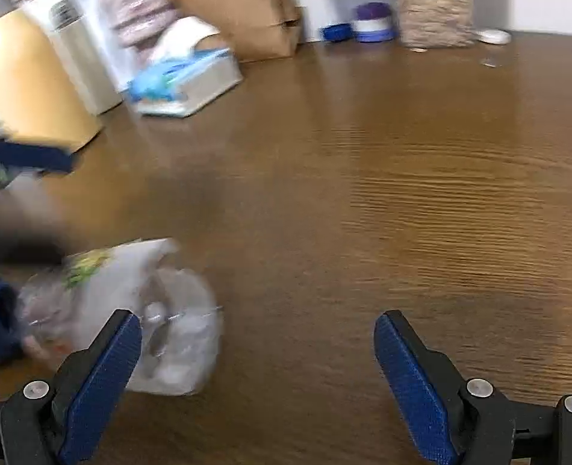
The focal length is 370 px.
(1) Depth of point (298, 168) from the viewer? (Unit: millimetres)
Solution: 268
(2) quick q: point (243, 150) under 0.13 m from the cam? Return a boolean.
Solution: false
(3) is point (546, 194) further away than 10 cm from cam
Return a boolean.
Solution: true
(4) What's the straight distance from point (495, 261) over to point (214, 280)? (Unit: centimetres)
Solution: 15.2
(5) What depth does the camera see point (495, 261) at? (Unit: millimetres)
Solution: 161
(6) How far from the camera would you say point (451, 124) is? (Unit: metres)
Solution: 0.257
